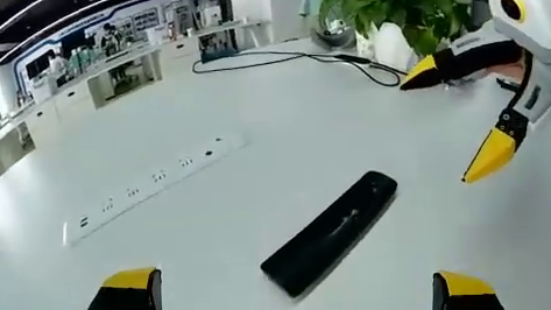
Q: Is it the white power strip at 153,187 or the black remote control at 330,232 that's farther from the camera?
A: white power strip
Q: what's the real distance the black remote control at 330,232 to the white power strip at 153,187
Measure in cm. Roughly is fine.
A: 23
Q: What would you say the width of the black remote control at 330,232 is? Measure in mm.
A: 40
